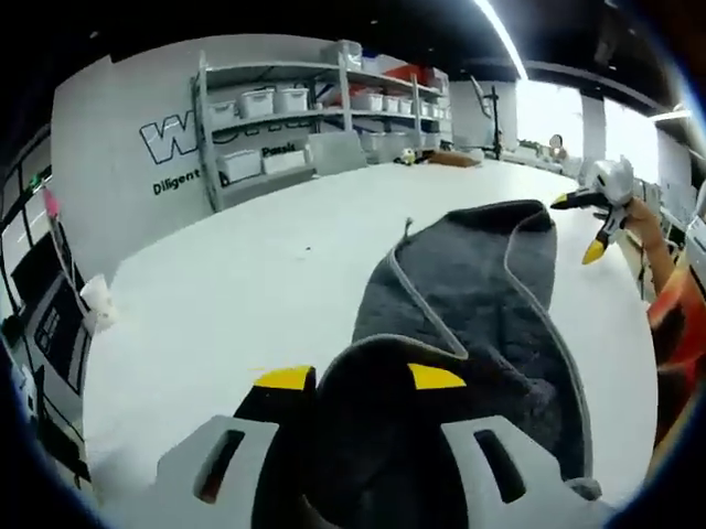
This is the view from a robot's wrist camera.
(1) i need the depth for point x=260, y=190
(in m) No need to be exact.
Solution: 2.31
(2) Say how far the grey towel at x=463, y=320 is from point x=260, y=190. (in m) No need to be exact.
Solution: 2.55
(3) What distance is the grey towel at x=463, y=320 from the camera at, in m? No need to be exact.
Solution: 0.21
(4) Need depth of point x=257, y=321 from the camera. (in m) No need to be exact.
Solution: 0.25
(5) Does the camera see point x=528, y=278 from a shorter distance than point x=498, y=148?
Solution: Yes.
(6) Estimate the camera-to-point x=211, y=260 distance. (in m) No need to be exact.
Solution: 0.41
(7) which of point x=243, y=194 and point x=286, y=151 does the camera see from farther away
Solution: point x=286, y=151
